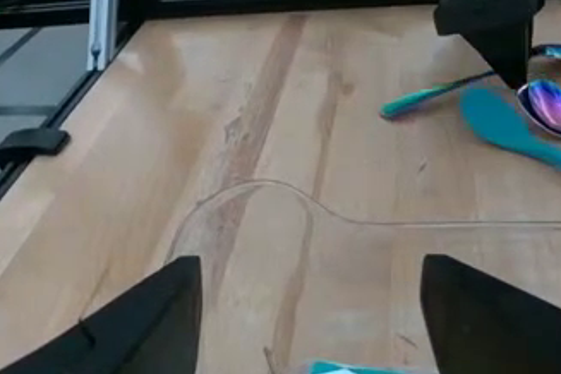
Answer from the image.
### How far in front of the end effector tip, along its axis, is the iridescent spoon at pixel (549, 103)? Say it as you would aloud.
Two hundred sixty-three millimetres.

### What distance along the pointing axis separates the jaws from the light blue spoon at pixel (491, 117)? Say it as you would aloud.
Two hundred seventy-six millimetres.

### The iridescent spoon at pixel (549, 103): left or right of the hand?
Right.

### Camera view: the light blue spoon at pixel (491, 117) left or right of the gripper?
Right.

